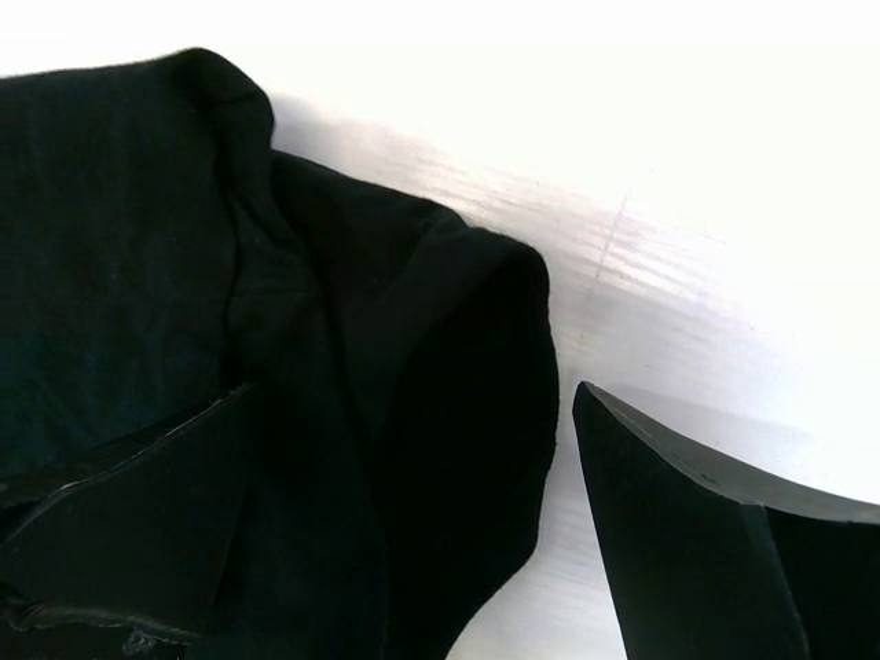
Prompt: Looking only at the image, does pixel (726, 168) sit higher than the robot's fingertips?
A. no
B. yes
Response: B

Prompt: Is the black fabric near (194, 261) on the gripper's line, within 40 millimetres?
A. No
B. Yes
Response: A

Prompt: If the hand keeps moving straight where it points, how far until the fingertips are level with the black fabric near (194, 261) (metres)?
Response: 0.009 metres.

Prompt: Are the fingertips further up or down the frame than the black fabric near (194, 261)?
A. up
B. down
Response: B

